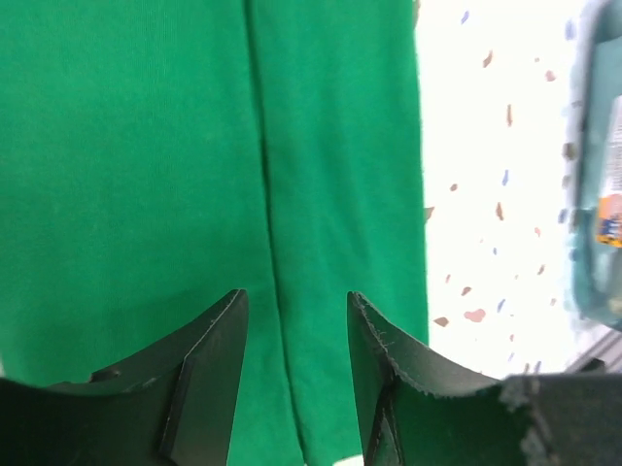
please estimate depth for pixel x=106, y=136
Roughly is fine. Answer in a sentence.
Answer:
The z-distance from the camera to pixel x=106, y=136 is 140 mm.
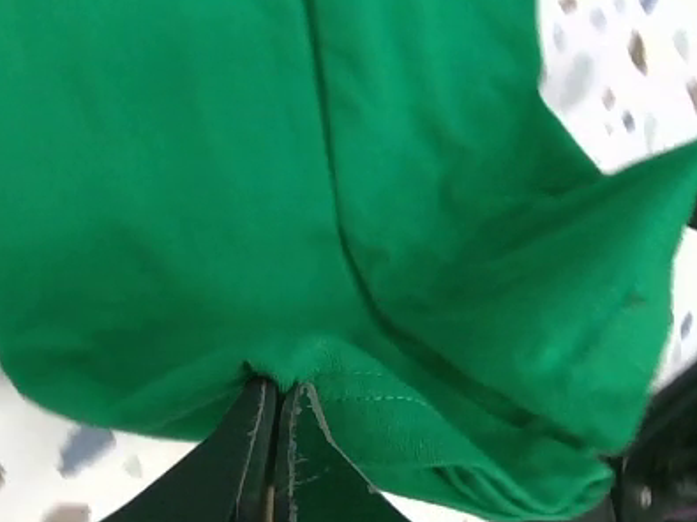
please estimate depth for pixel x=115, y=221
Roughly is fine. Answer in a sentence.
Answer:
The z-distance from the camera to pixel x=115, y=221 is 185 mm.
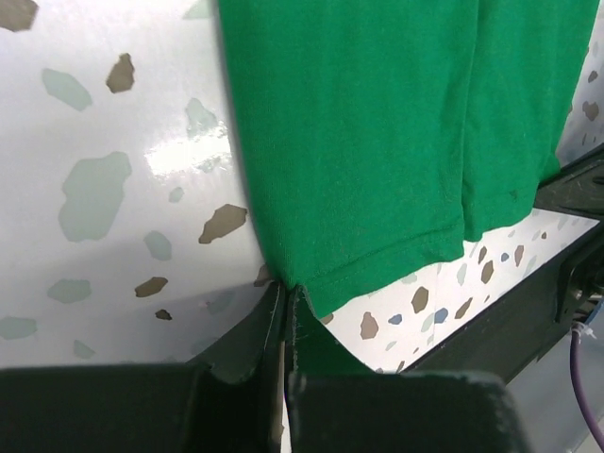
please estimate depth for pixel x=134, y=149
Roughly is fine. Answer in a sentence.
Answer:
The z-distance from the camera to pixel x=134, y=149 is 104 mm.
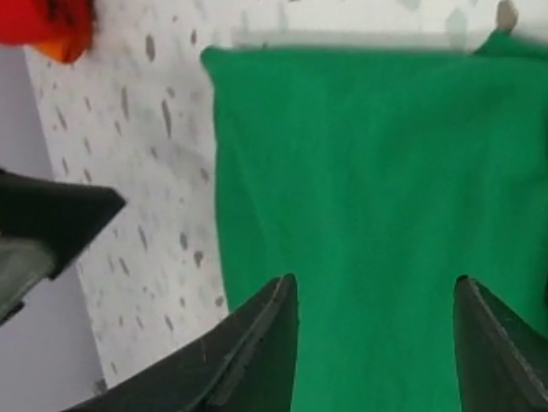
please estimate depth for pixel x=82, y=386
Roughly is fine. Answer in a sentence.
Answer:
The z-distance from the camera to pixel x=82, y=386 is 905 mm.
